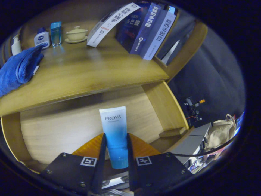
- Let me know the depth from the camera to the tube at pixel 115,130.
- About 5.0in from the camera.
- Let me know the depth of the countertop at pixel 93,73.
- About 6.5in from the camera.
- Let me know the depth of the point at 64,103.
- About 8.2in from the camera.
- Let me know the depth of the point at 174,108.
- About 9.1in from the camera.
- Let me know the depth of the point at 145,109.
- About 11.7in from the camera.
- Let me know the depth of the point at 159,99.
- About 10.9in from the camera.
